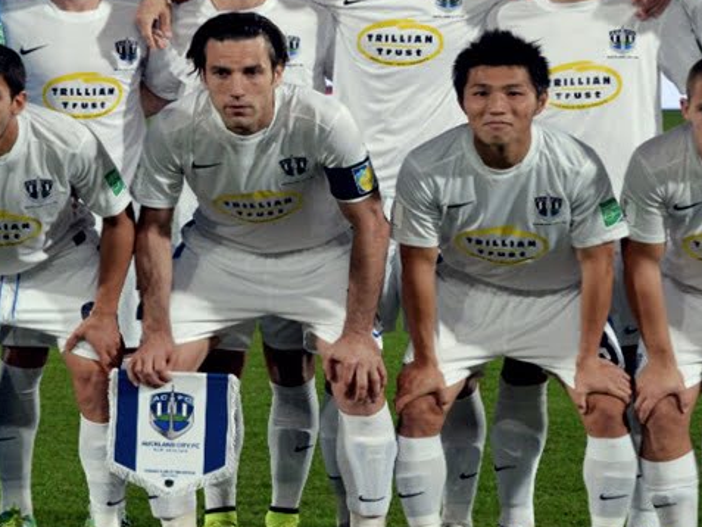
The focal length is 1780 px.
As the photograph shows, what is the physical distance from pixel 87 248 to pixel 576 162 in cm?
148

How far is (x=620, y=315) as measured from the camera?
18.7ft

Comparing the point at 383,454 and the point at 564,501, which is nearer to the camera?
the point at 383,454

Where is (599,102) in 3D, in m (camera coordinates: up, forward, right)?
(0.52, 5.76, 0.80)

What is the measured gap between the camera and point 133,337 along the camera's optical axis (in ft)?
19.6

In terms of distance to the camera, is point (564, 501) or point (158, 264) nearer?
point (158, 264)

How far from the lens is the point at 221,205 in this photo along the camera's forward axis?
5.29 metres

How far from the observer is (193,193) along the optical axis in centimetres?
568

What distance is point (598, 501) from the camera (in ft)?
16.7

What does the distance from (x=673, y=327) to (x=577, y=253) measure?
0.38 m

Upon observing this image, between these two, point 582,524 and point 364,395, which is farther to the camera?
point 582,524

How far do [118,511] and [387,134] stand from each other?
158cm

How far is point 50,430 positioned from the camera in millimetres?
7424

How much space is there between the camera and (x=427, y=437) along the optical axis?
514 cm

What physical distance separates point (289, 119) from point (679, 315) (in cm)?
127

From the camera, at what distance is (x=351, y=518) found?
5.29m

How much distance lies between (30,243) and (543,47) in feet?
5.86

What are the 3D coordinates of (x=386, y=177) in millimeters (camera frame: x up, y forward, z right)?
(286, 5932, 117)

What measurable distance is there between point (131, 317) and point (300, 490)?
82 cm

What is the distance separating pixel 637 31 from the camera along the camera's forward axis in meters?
5.80

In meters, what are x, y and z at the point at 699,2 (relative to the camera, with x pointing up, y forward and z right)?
(0.84, 5.73, 1.12)
